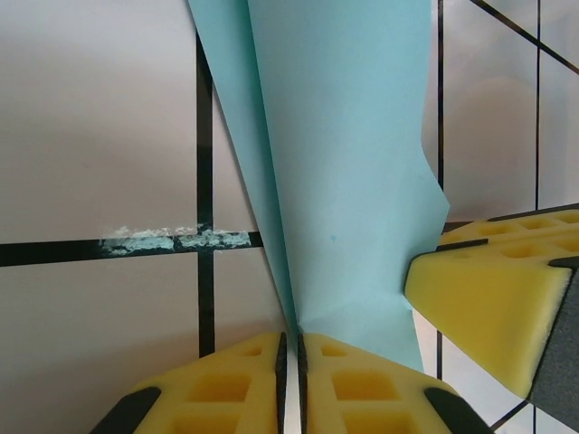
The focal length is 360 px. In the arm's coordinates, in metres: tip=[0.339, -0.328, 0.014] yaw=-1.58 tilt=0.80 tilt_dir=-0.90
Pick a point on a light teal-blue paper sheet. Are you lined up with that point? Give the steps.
Light teal-blue paper sheet: pixel (346, 270)
Going straight down, the gripper lands at: (283, 345)
Gap right in the image ≈ 0.014 m
Gap up in the image ≈ 0.019 m
Image right, in the arm's axes = (cos(yaw), sin(yaw)) = (cos(-1.58), sin(-1.58)) = (-0.009, -1.000)
Image up, in the arm's axes = (-sin(yaw), cos(yaw)) = (1.000, -0.009)
Move = gap right · image right + gap up · image up = 0.014 · (-0.009, -1.000) + 0.019 · (1.000, -0.009) = (0.019, -0.014) m
Goal = tip + move = (0.339, -0.328) + (0.019, -0.014) = (0.358, -0.342) m
Distance to move = √(0.019² + (-0.014)²) = 0.024 m
Lined up (within 0.02 m)? 0.024 ≥ 0.02, so no
